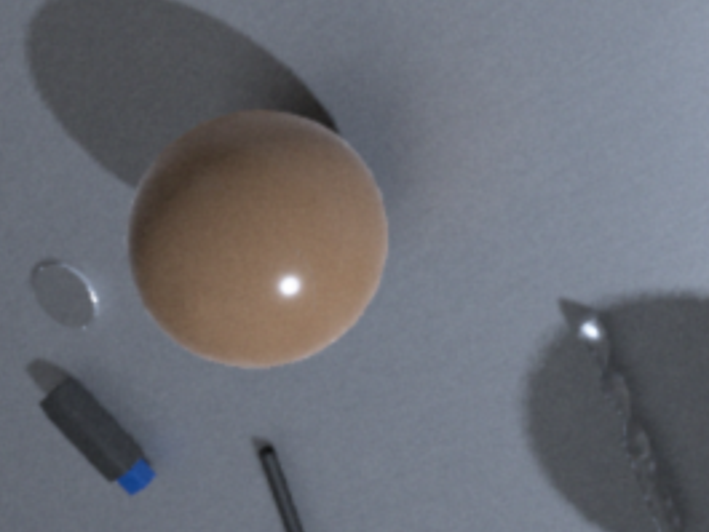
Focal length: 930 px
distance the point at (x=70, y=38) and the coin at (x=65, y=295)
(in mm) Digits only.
95
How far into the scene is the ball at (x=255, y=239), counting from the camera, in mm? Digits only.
216
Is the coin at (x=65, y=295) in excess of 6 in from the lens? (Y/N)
Y.
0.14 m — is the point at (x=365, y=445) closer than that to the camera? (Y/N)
N.
